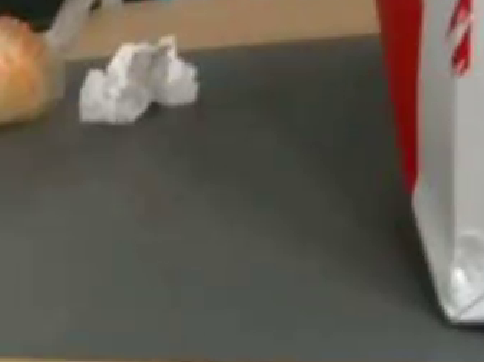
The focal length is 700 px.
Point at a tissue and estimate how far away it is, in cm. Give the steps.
Location: (144, 76)
Edge pixels: (79, 99), (189, 63)
Apparent size = √((189 - 79)² + (99 - 63)²) = 116 px
Real size ≈ 8.4 cm
Depth = focal length · real size / apparent size = 700 · 8.4 / 116 = 50.7 cm
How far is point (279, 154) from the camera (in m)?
0.407
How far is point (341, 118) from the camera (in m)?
0.436
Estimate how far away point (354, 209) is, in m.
0.338
